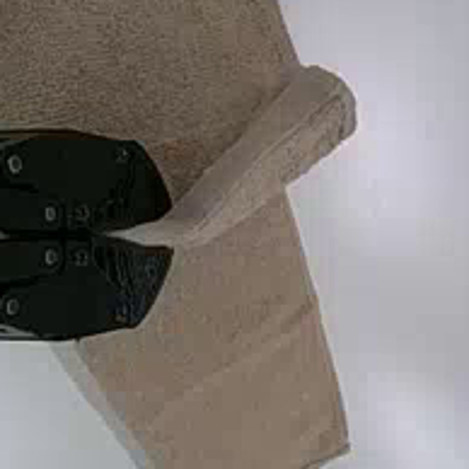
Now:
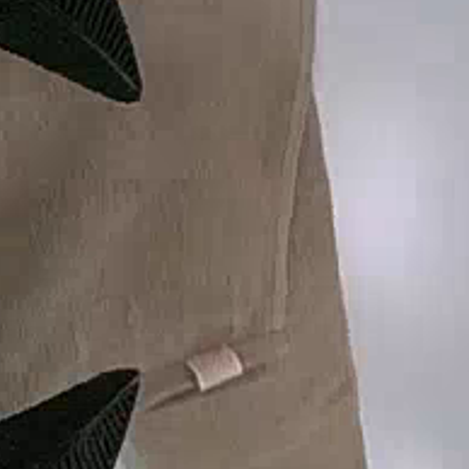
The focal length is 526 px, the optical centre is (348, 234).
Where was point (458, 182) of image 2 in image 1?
[410, 92]
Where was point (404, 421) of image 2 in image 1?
[376, 343]
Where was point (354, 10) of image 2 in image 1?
out of view
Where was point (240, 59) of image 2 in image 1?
out of view
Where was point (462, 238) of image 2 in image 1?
[422, 152]
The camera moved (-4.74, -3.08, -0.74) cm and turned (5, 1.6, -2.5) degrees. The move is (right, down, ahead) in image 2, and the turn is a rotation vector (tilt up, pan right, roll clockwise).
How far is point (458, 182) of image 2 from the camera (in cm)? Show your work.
In image 1: (410, 92)
Lens distortion: small
With the camera's turn undone = (410, 92) rotated by (-5, -1.6, 2.5) degrees = (399, 143)
Shift in x = 399 − 458 = -59 px
Pixels from centre = 399 − 348 = 51 px
Depth = (focal length × move right − pixels from centre × move ahead) / shift = (526 × (-4.74) − 51 × (-0.74)) / (-59) = (-2493.24 − (-37.74)) / (-59) = -2455.5 / (-59) = 41.6 cm
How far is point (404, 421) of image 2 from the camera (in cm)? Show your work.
In image 1: (376, 343)
Lens distortion: small
With the camera's turn undone = (376, 343) rotated by (-5, -1.6, 2.5) degrees = (356, 393)
Shift in x = 356 − 404 = -48 px
Pixels from centre = 356 − 348 = 8 px
Depth = (focal length × move right − pixels from centre × move ahead) / shift = (526 × (-4.74) − 8 × (-0.74)) / (-48) = (-2493.24 − (-5.92)) / (-48) = -2487.32 / (-48) = 51.8 cm
